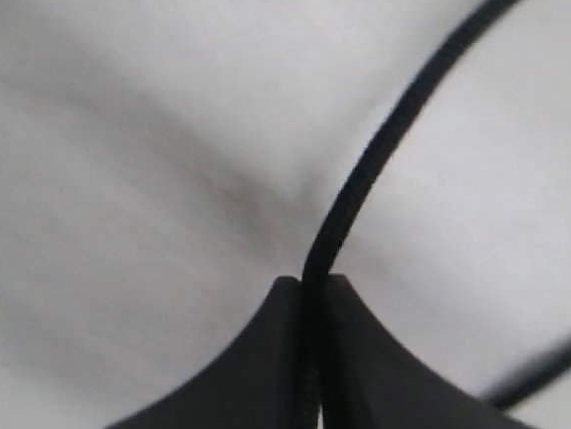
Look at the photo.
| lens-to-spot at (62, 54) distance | 13.3 cm. |
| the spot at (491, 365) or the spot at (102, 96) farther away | The spot at (491, 365). |
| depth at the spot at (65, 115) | 13.8 cm. |
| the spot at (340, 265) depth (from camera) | 15.9 cm. |
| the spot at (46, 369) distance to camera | 16.1 cm. |
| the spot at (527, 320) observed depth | 17.1 cm. |
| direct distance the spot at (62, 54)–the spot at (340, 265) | 10.2 cm. |
